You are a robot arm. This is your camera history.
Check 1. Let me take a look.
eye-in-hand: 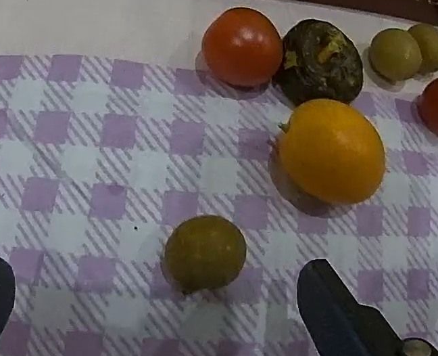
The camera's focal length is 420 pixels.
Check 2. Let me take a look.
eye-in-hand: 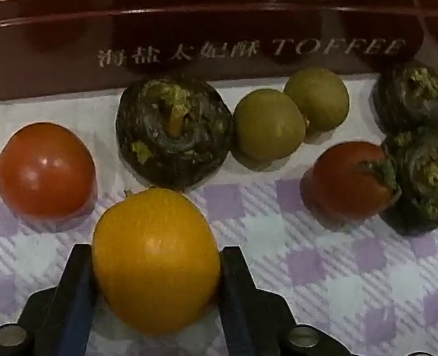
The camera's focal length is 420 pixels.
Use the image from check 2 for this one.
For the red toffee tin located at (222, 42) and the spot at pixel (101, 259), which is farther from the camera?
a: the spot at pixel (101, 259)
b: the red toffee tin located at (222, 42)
b
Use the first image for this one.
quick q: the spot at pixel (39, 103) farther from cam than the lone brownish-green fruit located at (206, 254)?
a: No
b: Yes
b
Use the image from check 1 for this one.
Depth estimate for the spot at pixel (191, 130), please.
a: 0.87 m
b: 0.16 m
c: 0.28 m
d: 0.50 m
b
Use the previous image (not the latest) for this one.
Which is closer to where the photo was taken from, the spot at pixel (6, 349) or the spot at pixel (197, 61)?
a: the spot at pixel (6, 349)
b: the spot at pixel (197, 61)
a
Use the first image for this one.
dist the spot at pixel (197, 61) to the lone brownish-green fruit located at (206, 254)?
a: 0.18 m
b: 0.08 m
b
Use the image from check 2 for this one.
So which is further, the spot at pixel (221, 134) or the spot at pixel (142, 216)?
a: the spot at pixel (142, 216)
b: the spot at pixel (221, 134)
b
